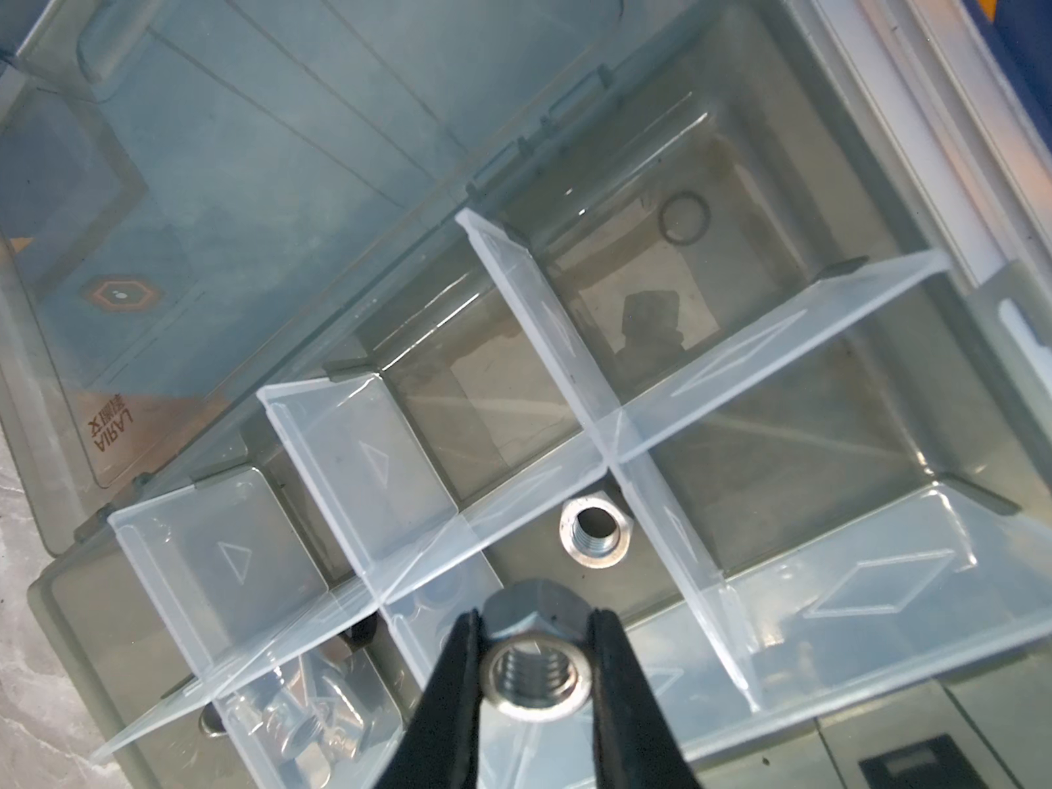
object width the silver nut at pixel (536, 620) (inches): 0.7
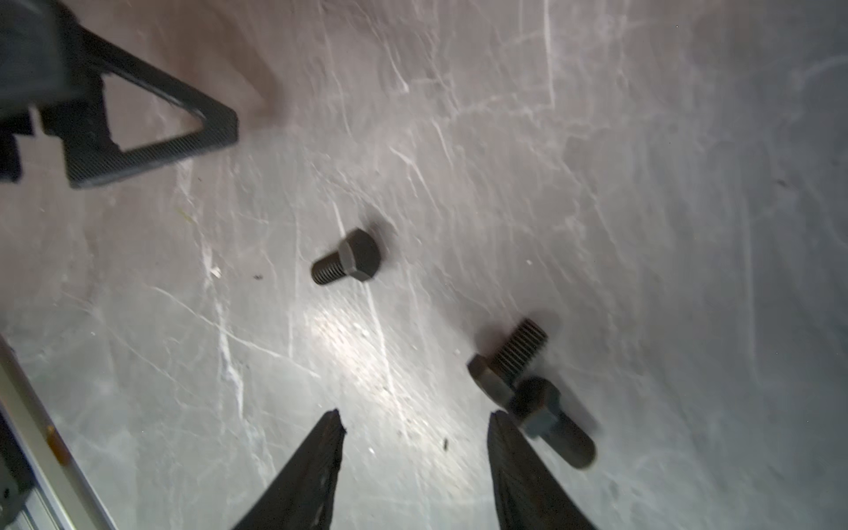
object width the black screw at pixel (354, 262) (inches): 0.7
